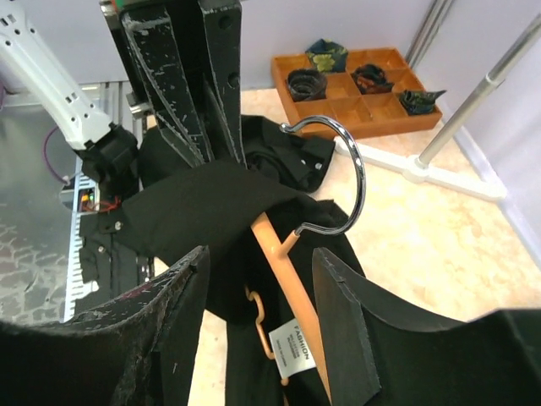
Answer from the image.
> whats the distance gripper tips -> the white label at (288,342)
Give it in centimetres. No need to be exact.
7 centimetres.
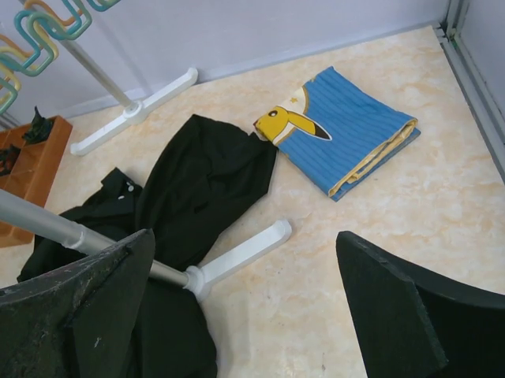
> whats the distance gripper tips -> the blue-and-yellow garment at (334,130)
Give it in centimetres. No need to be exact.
44 centimetres.
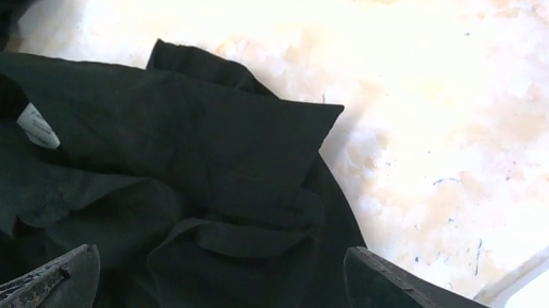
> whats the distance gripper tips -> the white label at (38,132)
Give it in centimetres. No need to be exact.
19 centimetres.
